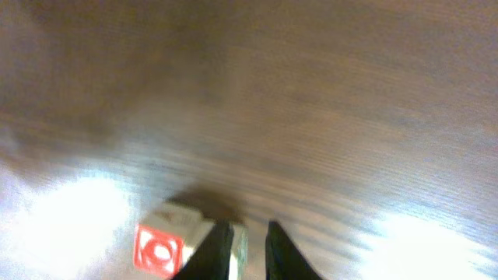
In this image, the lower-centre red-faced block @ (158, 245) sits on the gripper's left.
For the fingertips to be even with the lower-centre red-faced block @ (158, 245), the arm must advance three centimetres.
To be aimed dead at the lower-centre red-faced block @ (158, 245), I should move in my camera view down.
